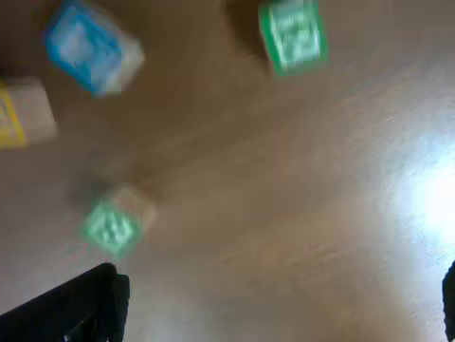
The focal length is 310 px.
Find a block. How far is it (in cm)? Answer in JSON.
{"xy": [288, 18], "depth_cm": 15.9}
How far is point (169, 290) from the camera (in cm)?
25.0
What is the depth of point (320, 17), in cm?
18.7
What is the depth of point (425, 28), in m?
0.191
